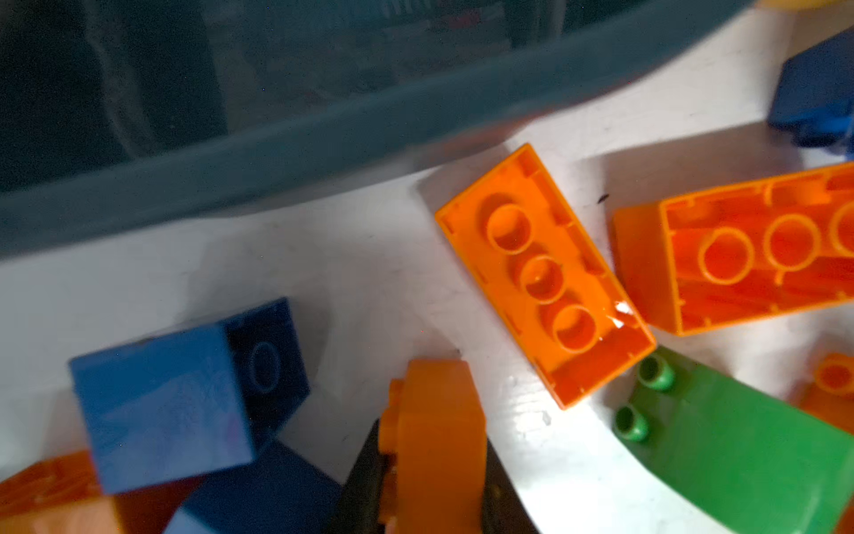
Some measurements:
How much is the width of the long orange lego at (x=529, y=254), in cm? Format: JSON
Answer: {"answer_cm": 3.2}
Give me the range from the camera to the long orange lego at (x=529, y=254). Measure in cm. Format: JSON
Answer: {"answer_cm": 8.9}
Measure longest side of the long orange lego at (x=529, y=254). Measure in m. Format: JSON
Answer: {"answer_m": 0.065}
